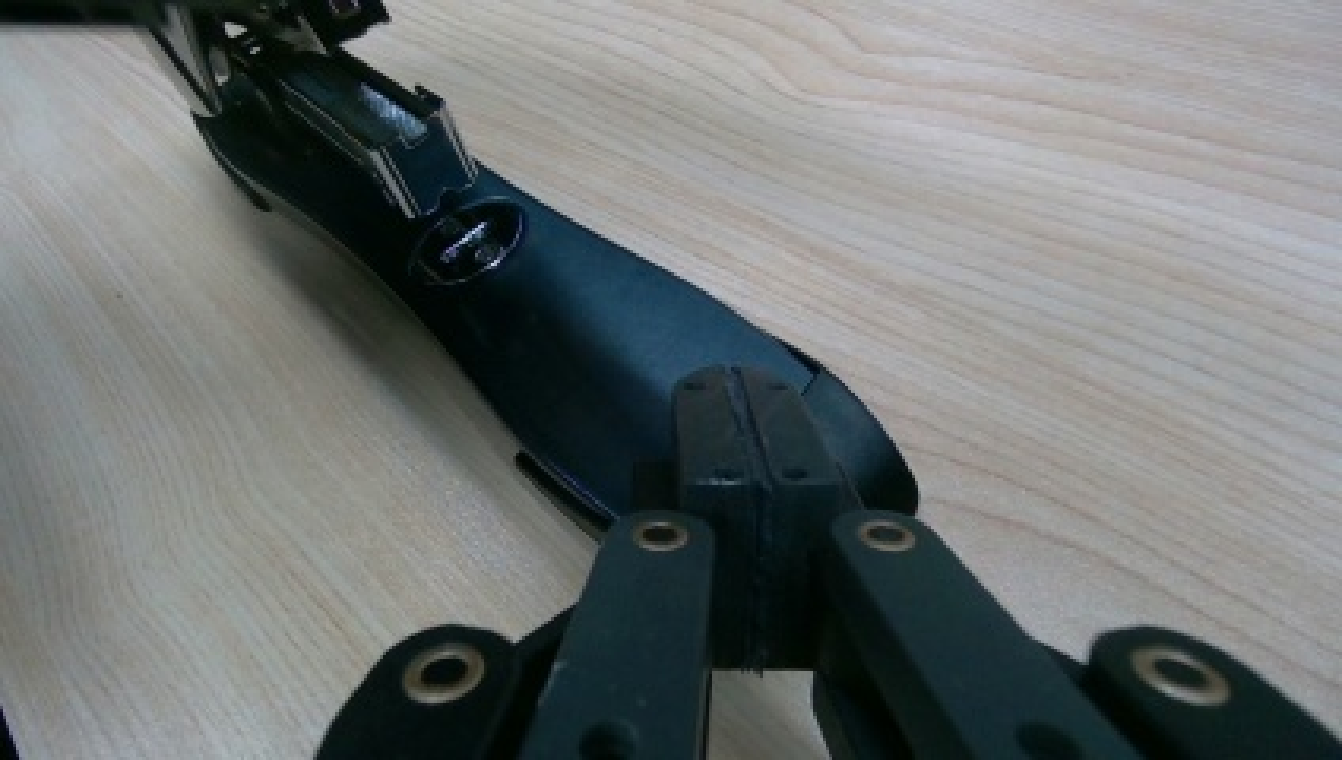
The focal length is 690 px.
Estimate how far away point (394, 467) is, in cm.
14.4
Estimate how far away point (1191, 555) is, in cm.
11.0
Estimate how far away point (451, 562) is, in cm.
13.0
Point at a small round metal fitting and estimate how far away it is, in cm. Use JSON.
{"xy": [463, 242], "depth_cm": 15.6}
